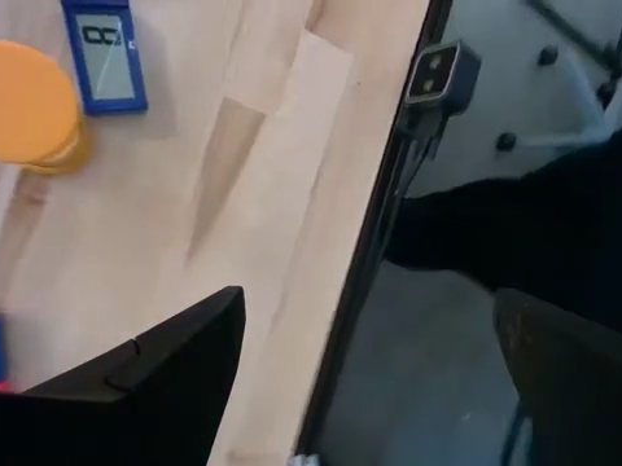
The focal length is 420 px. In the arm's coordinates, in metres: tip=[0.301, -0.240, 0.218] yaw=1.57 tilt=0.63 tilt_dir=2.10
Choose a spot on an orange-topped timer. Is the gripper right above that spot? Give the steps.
Orange-topped timer: pixel (5, 101)
Going straight down, the gripper lands at: (182, 255)
Error right in the picture: about -0.084 m
Error up in the picture: about 0.068 m
Picture right, in the arm's axes = (cos(yaw), sin(yaw)) = (cos(1.57), sin(1.57)) = (0.001, 1.000)
Picture up, in the arm's axes = (-sin(yaw), cos(yaw)) = (-1.000, 0.001)
Move = error right * picture right + error up * picture up = -0.084 * (0.001, 1.000) + 0.068 * (-1.000, 0.001) = (-0.068, -0.084) m
New position = tip + move = (0.301, -0.240) + (-0.068, -0.084) = (0.233, -0.324) m
Distance to move = sqrt((-0.068)^2 + (-0.084)^2) = 0.108 m
Lined up (within 0.02 m)? 0.108 >= 0.02, so no
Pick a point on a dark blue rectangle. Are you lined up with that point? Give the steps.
Dark blue rectangle: pixel (103, 52)
Going straight down, the gripper lands at: (182, 255)
Error right in the picture: about -0.046 m
Error up in the picture: about 0.120 m
Picture right, in the arm's axes = (cos(yaw), sin(yaw)) = (cos(1.57), sin(1.57)) = (0.001, 1.000)
Picture up, in the arm's axes = (-sin(yaw), cos(yaw)) = (-1.000, 0.001)
Move = error right * picture right + error up * picture up = -0.046 * (0.001, 1.000) + 0.120 * (-1.000, 0.001) = (-0.120, -0.046) m
New position = tip + move = (0.301, -0.240) + (-0.120, -0.046) = (0.181, -0.286) m
Distance to move = sqrt((-0.120)^2 + (-0.046)^2) = 0.129 m
Lined up (within 0.02 m)? 0.129 >= 0.02, so no
